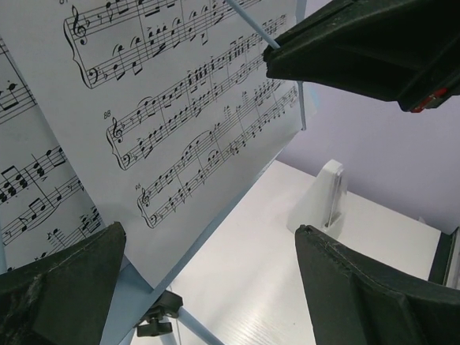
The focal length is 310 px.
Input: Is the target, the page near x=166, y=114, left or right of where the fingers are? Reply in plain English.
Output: Relative to the gripper, the page near x=166, y=114 is on the left.
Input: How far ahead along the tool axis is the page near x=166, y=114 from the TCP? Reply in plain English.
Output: Along the gripper's pointing direction, the page near x=166, y=114 lies ahead of the fingertips by 5.4 centimeters.
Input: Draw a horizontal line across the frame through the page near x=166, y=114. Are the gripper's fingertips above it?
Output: No.
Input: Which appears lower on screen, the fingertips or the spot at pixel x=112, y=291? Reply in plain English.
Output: In the image, the spot at pixel x=112, y=291 appears lower than the fingertips.
